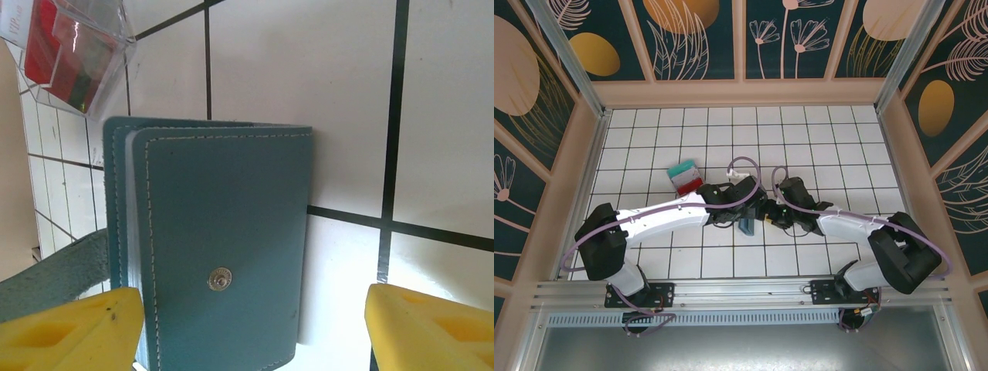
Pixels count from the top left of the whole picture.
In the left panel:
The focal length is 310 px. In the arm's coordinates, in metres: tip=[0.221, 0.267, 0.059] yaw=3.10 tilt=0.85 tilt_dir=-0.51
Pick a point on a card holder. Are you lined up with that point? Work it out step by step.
Card holder: pixel (224, 232)
Where the gripper would land, going straight down: (335, 260)
Offset right in the image: about -0.018 m
Offset up in the image: about 0.018 m
Image right, in the arm's axes = (cos(yaw), sin(yaw)) = (cos(3.10), sin(3.10)) = (-0.999, 0.042)
Image up, in the arm's axes = (-sin(yaw), cos(yaw)) = (-0.042, -0.999)
Move = offset right * image right + offset up * image up = -0.018 * (-0.999, 0.042) + 0.018 * (-0.042, -0.999) = (0.017, -0.019) m
New position = tip + move = (0.221, 0.267) + (0.017, -0.019) = (0.238, 0.248) m
Length of the move = sqrt(0.017^2 + (-0.019)^2) = 0.025 m
Lined up (within 0.02 m)? 0.025 >= 0.02, so no
